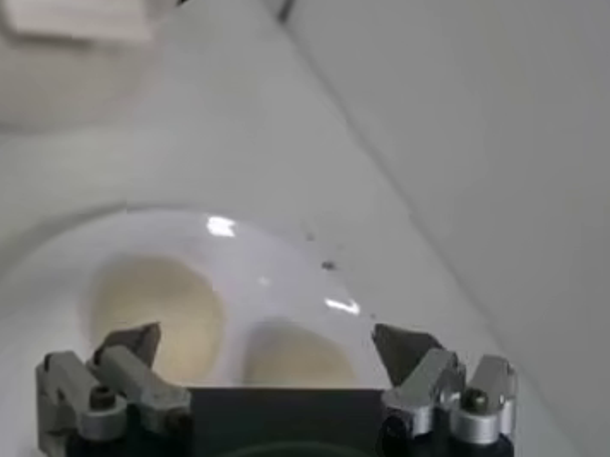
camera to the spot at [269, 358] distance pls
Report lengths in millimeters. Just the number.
384
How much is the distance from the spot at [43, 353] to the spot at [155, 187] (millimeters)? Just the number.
158
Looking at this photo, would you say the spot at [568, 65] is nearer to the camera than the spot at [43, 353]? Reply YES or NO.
NO
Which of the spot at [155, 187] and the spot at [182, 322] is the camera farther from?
spot at [155, 187]
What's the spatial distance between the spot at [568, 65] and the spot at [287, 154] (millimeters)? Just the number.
252
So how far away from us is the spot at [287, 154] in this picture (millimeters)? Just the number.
537
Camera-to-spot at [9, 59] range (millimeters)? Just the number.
323
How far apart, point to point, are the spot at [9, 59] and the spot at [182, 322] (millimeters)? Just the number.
195
